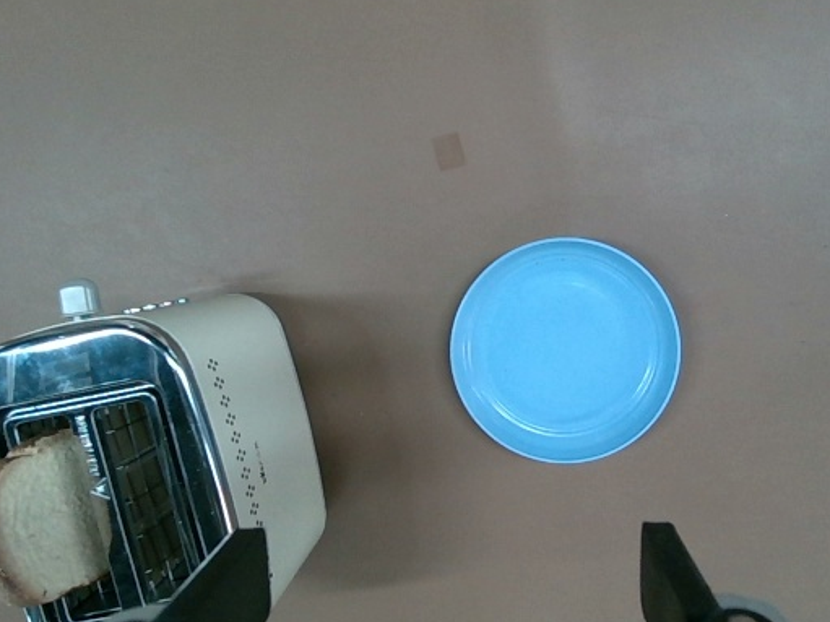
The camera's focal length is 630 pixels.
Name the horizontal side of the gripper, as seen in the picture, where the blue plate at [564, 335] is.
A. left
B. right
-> B
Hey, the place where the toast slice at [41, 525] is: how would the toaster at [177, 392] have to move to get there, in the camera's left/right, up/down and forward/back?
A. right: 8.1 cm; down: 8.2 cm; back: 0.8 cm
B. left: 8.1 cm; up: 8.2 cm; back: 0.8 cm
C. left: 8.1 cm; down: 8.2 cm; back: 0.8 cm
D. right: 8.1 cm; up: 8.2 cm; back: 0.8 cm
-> C
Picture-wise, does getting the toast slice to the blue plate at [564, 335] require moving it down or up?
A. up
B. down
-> A
